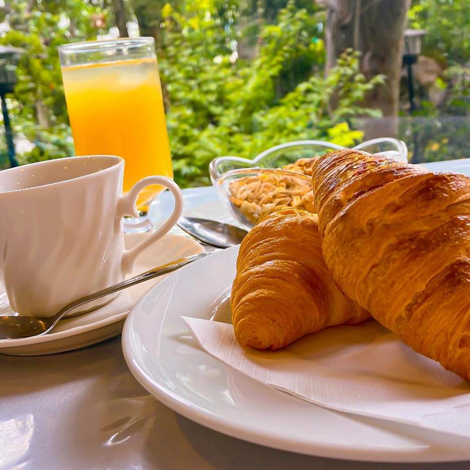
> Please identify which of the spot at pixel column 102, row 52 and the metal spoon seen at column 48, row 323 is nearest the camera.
The metal spoon seen at column 48, row 323, by the look of it.
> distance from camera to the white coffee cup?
Depth: 417 mm.
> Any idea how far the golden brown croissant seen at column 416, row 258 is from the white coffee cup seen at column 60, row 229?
Roughly 184 mm in a straight line.
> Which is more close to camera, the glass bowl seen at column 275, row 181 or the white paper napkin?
The closer one is the white paper napkin.
